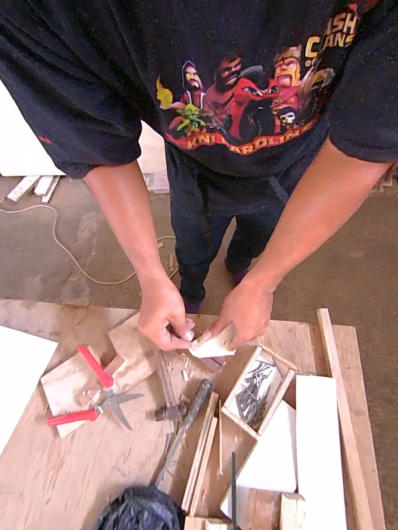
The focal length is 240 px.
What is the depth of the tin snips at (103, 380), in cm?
46.7
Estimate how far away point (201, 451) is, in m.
0.436
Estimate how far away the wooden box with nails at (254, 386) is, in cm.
46.1
